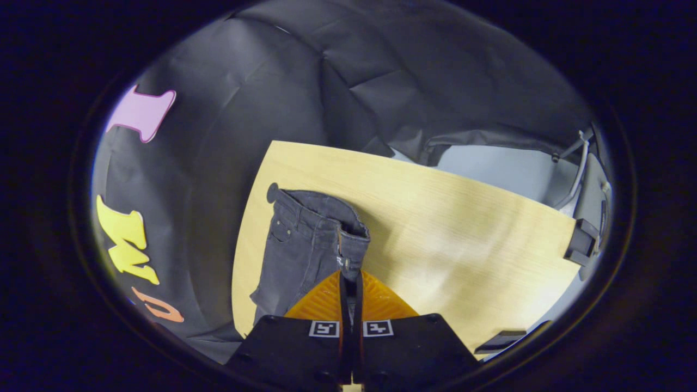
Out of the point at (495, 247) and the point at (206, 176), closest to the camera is the point at (495, 247).
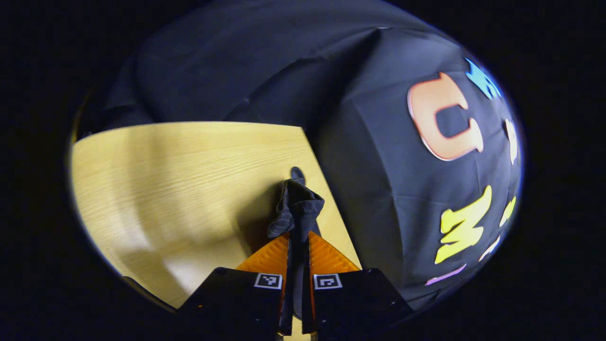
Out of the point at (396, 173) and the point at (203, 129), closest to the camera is the point at (203, 129).
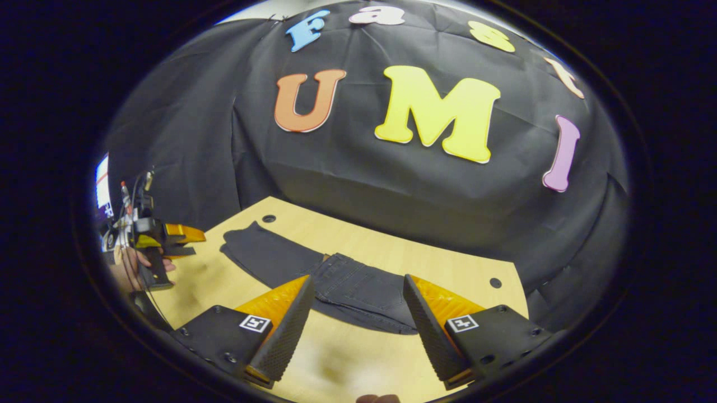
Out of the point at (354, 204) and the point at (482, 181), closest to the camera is the point at (482, 181).
